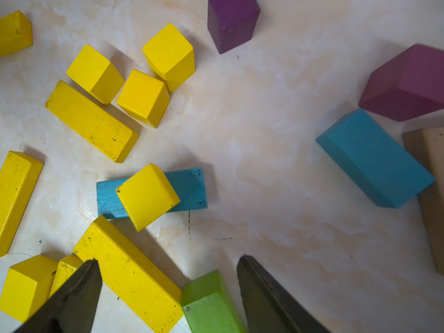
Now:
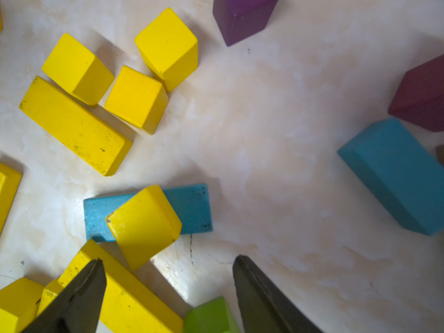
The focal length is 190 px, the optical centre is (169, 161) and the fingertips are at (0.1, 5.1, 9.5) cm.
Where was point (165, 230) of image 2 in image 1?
[164, 199]
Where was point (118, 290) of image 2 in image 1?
[124, 258]
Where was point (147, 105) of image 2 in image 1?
[152, 100]
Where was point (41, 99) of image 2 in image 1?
[63, 98]
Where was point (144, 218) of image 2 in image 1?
[147, 188]
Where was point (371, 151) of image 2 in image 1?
[342, 137]
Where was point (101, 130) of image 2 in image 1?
[113, 123]
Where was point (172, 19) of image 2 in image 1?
[172, 32]
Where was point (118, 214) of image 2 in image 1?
[126, 185]
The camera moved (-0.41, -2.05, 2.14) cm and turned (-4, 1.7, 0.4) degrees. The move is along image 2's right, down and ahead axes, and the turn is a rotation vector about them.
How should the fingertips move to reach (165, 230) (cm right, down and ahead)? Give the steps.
Match in image 1: (164, 199)
Lens distortion: small
With the camera's turn undone = (164, 199) rotated by (4, -1.7, -0.4) degrees = (159, 185)
Parallax in y = 185 - 230 = -45 px
Pixels from centre = 185 - 161 = 24 px
Depth = (focal length × move down - pixels from centre × move ahead) / parallax = (190 × (-2.05) - 24 × 2.14) / (-45) = (-389.5 - 51.36) / (-45) = -440.86 / (-45) = 9.8 cm
Right of the camera ≈ -0.2 cm
Down from the camera ≈ 3.3 cm
Offset = (right, down, depth) - fingertips = (-0.2, 3.3, 9.8) - (0.1, 5.1, 9.5) = (-0.3, -1.8, 0.3) cm
Would the fingertips close on that exact spot? maybe
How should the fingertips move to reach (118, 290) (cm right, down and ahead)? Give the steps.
Match in image 1: (124, 258)
Lens distortion: small
With the camera's turn undone = (124, 258) rotated by (4, -1.7, -0.4) degrees = (120, 243)
Parallax in y = 243 - 290 = -47 px
Pixels from centre = 243 - 161 = 82 px
Depth = (focal length × move down - pixels from centre × move ahead) / parallax = (190 × (-2.05) - 82 × 2.14) / (-47) = (-389.5 - 175.48) / (-47) = -564.98 / (-47) = 12.0 cm
Right of the camera ≈ -3.2 cm
Down from the camera ≈ 7.6 cm
Offset = (right, down, depth) - fingertips = (-3.2, 7.6, 12.0) - (0.1, 5.1, 9.5) = (-3.3, 2.5, 2.5) cm
Would the fingertips close on that exact spot? no
